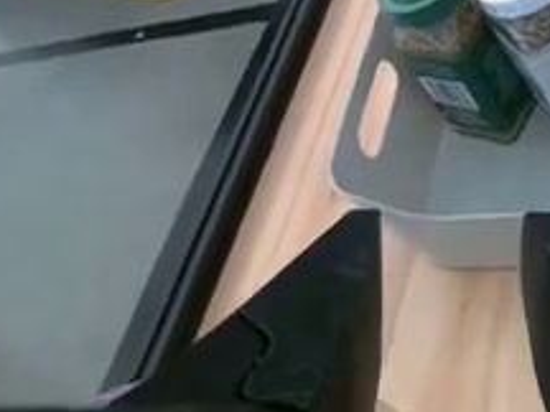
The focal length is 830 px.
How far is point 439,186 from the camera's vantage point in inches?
17.45

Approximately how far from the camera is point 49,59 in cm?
284.4

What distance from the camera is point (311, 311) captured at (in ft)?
0.255

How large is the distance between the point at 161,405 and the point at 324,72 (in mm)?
515

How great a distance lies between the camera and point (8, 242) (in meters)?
2.362

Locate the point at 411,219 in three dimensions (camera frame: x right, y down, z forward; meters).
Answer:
(0.064, 0.006, 0.382)

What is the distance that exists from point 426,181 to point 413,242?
0.153 ft

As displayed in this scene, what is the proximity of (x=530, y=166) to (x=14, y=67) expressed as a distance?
2.794 metres

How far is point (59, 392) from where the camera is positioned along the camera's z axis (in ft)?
6.267

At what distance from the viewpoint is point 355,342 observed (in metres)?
0.081

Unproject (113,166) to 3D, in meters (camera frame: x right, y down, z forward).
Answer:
(-0.423, -0.112, 2.278)

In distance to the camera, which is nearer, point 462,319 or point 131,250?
point 462,319

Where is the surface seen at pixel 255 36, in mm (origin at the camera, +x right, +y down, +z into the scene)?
(-48, -461, 2229)

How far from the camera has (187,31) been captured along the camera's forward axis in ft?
8.023

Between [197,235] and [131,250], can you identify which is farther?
[131,250]

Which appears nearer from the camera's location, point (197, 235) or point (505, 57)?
point (505, 57)

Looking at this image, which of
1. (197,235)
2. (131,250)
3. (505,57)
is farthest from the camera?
(131,250)

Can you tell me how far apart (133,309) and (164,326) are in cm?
145.3

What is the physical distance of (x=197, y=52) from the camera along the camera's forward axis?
2355mm

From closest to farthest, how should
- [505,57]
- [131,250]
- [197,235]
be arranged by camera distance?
1. [505,57]
2. [197,235]
3. [131,250]

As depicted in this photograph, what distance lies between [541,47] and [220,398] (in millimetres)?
332

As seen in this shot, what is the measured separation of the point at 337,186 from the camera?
38.8 centimetres

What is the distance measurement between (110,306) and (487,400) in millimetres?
1665
